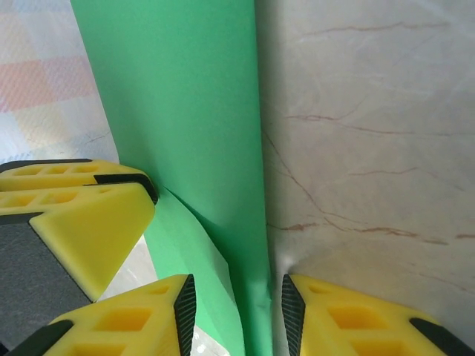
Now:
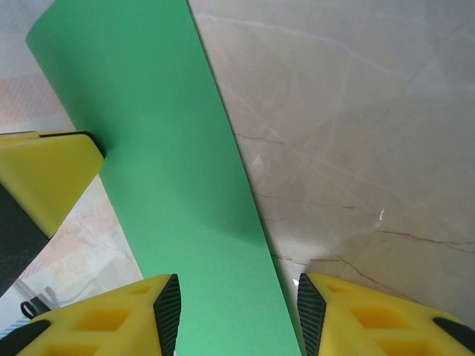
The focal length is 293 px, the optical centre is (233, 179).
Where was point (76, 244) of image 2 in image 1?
hidden
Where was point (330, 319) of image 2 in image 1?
on the gripper
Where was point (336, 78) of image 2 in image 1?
out of view
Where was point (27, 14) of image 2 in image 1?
out of view
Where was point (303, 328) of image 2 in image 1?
on the gripper
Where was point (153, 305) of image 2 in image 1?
on the gripper
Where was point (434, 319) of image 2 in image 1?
on the gripper
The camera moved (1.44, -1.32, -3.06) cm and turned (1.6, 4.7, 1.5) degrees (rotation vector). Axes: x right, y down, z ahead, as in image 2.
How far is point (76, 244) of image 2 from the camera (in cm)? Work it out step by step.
Match in image 1: hidden, so can't triangulate
Depth by eye ≈ 22.9 cm
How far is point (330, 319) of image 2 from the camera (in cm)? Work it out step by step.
Match in image 1: it moves with the camera, so can't triangulate
Depth by eye ≈ 6.3 cm
